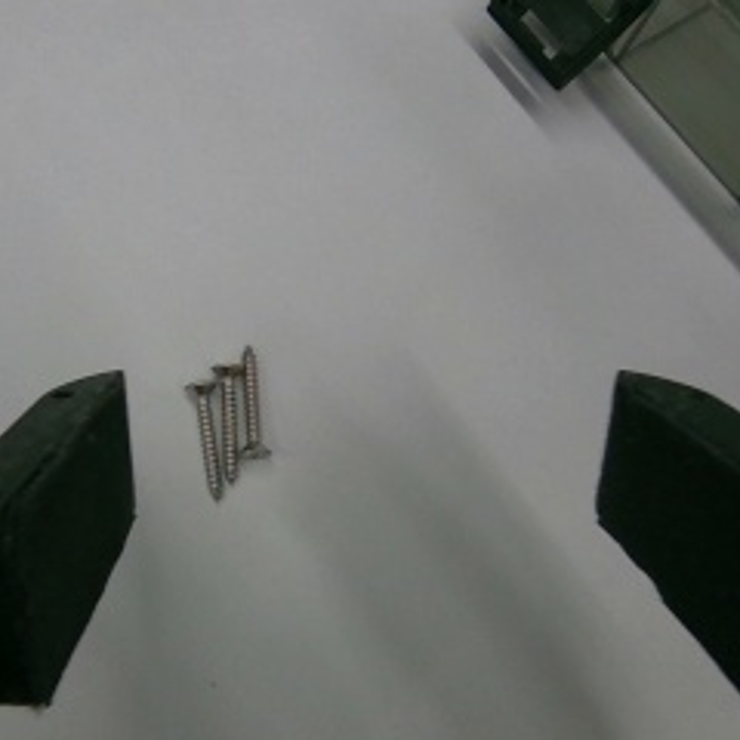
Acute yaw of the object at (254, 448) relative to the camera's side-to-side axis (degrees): 90°
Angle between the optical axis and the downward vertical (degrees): 16°
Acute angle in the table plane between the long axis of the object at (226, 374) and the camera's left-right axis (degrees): 89°
